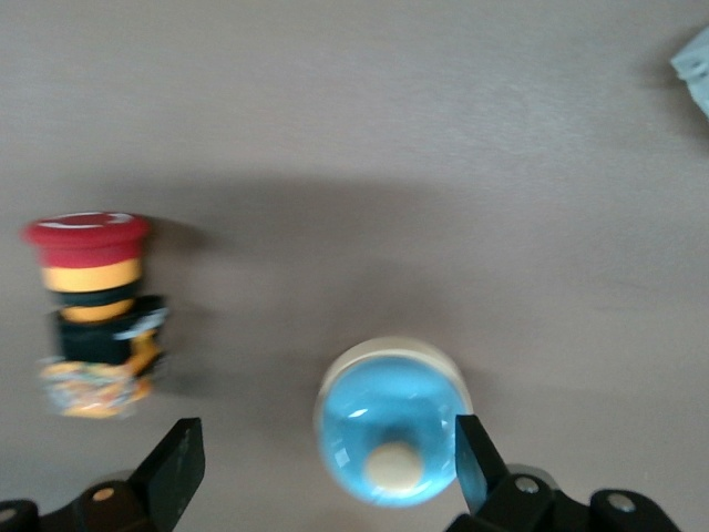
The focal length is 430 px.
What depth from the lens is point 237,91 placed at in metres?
0.16

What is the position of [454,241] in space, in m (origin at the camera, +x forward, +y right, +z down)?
(0.169, 0.039, -0.011)

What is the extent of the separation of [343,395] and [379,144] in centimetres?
9.7

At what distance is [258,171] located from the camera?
16.8 centimetres

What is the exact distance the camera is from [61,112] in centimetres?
16.9

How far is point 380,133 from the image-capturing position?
16.2cm

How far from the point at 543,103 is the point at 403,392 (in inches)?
4.64

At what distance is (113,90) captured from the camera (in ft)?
0.54

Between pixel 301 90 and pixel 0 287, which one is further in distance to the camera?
pixel 0 287

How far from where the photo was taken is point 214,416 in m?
0.20

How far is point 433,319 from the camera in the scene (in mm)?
178

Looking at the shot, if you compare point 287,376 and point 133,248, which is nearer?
point 133,248

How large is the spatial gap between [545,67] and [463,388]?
127mm

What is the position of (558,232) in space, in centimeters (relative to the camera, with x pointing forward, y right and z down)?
(16.6, 7.8, -1.4)

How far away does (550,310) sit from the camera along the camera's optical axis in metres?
0.17

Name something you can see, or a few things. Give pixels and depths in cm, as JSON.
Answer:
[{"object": "light-blue bell", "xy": [391, 427], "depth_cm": 15.6}]

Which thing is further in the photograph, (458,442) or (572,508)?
(458,442)

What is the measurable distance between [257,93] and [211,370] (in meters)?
0.12
